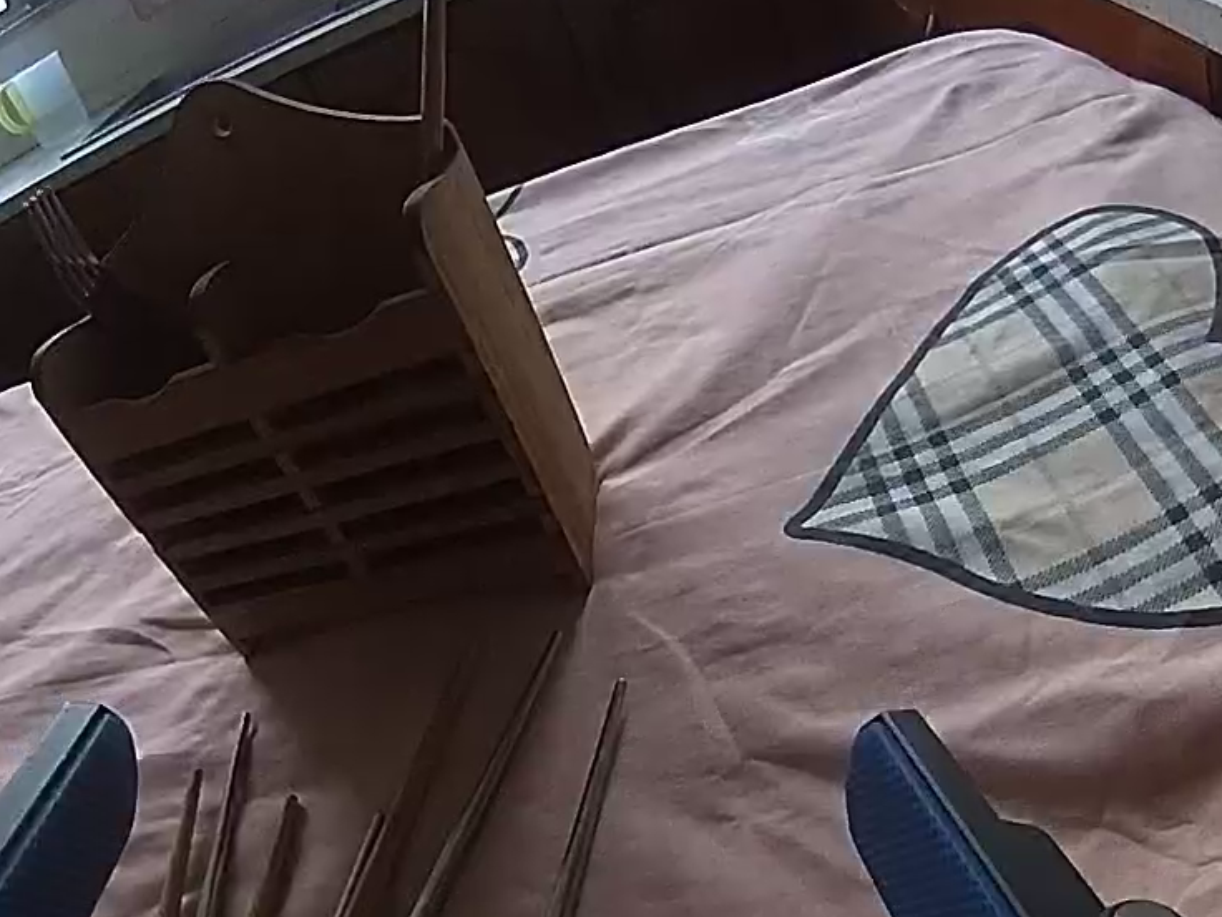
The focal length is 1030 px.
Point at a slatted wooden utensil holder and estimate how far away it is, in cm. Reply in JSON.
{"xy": [309, 381], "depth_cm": 29.4}
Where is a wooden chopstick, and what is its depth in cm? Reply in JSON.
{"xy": [613, 725], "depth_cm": 27.5}
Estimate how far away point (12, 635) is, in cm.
45.2
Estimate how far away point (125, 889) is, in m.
0.294
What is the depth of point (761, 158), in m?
0.528
